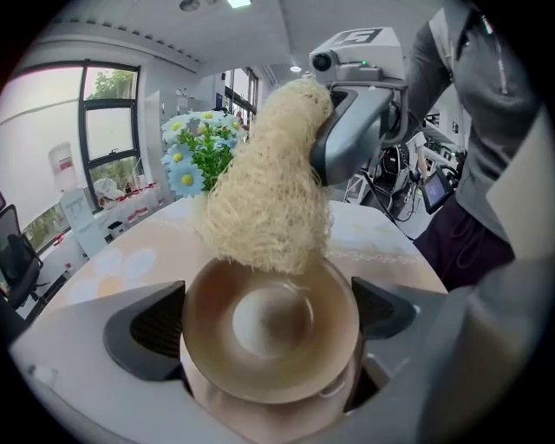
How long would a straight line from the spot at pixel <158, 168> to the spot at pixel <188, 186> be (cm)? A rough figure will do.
around 230 centimetres
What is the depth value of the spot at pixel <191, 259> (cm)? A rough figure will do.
around 16 centimetres
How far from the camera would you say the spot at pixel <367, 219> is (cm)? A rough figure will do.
around 29 centimetres
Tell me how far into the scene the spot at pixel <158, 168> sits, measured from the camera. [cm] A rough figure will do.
around 153 centimetres
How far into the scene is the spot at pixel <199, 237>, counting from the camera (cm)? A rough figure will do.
around 20 centimetres
